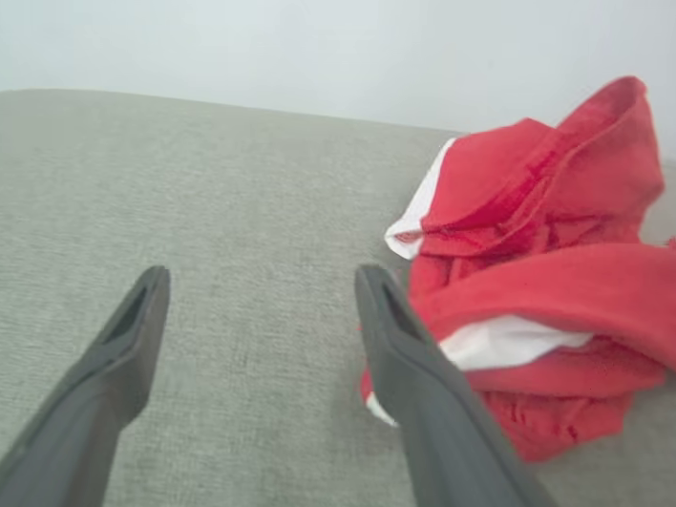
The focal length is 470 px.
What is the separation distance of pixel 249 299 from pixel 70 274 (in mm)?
96

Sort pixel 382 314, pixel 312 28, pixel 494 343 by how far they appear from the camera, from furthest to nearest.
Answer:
pixel 312 28, pixel 494 343, pixel 382 314

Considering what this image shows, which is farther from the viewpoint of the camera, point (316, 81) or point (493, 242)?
point (316, 81)

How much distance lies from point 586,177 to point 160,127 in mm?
309

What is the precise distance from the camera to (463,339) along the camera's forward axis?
0.168m

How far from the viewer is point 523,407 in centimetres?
18.7

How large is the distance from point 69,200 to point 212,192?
9.2cm

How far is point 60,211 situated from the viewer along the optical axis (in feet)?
0.851

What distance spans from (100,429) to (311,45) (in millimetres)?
620

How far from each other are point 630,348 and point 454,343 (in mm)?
78

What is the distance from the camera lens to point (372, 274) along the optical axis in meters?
0.108

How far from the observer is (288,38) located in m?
0.600

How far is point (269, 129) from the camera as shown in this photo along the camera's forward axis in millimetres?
407

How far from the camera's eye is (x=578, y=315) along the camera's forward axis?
17.2 centimetres

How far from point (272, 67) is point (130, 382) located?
0.606 meters

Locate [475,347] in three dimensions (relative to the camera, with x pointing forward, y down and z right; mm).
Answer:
(165, 32, 46)

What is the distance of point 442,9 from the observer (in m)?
0.605

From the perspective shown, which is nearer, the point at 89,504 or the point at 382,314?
the point at 89,504

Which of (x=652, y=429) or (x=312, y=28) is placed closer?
(x=652, y=429)

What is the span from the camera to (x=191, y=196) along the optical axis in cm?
29.1

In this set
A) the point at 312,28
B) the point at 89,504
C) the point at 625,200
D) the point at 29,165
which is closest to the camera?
the point at 89,504

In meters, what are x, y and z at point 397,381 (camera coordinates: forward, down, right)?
(0.086, 0.023, 0.011)

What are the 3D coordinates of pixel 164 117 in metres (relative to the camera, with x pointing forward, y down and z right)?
(0.397, -0.123, -0.155)
